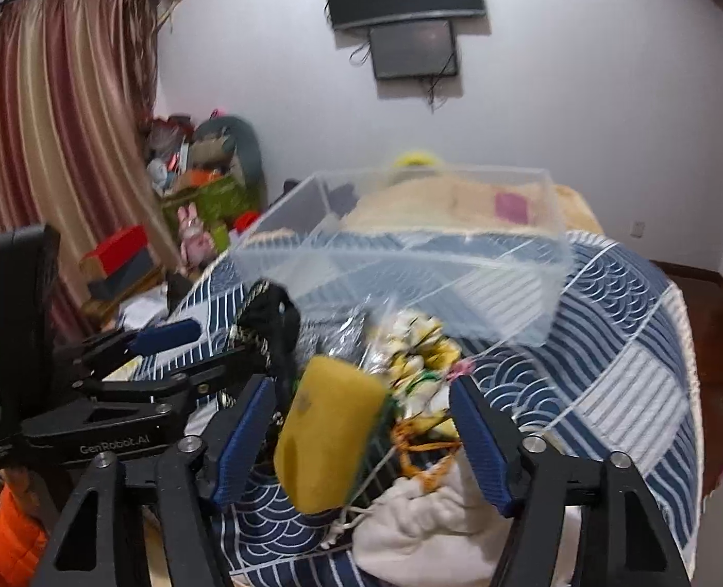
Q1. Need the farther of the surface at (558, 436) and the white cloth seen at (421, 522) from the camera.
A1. surface at (558, 436)

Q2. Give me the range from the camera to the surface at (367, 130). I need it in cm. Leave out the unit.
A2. 149.6

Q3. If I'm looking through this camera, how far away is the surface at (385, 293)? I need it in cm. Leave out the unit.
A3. 22.2

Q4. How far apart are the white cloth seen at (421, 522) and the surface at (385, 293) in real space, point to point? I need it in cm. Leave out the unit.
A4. 15.0

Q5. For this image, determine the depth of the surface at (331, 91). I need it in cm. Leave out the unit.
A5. 141.5

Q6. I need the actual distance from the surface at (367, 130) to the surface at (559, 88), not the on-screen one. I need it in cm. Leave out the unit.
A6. 101.1

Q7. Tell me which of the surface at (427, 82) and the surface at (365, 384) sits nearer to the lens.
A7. surface at (365, 384)

